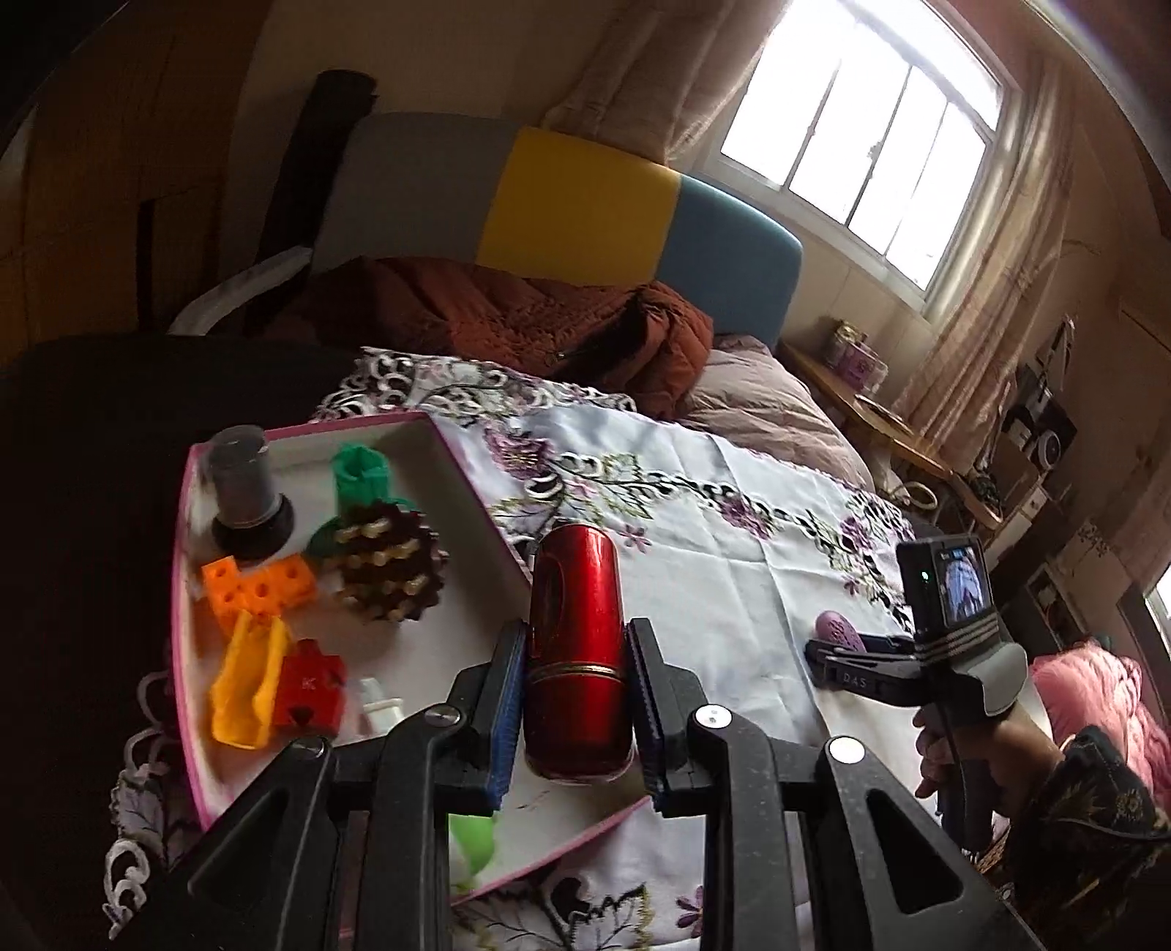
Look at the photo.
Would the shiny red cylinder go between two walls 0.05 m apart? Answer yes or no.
Yes
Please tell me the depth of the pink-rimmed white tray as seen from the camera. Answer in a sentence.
The pink-rimmed white tray sits about 0.213 m away.
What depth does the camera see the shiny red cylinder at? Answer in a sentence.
It's 0.096 m away.
